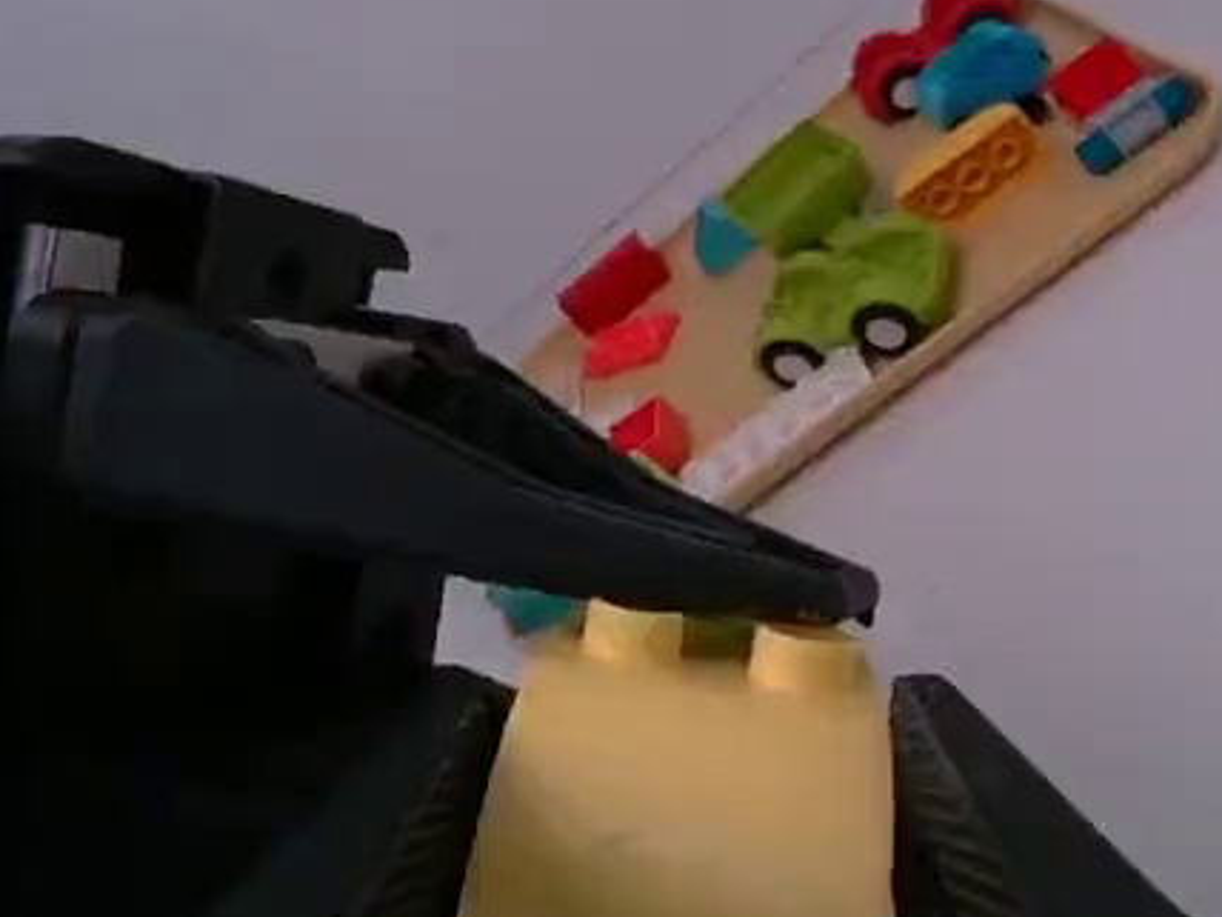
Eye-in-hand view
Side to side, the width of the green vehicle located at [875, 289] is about 0.086 meters.
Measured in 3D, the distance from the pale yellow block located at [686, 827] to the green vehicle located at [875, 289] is 0.386 meters.
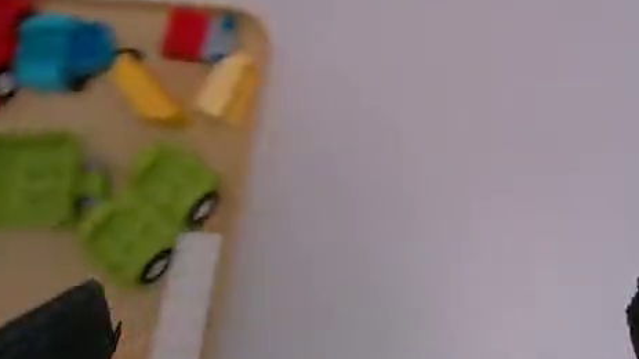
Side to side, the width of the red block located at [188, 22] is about 0.029 meters.
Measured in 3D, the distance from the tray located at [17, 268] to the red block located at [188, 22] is 0.212 meters.
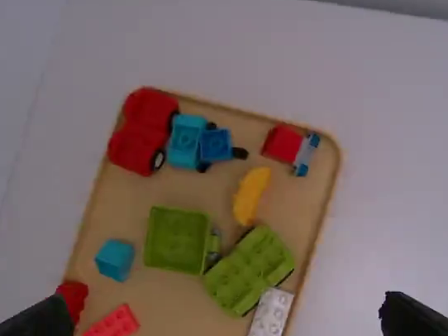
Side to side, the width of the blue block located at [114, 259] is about 0.039 meters.
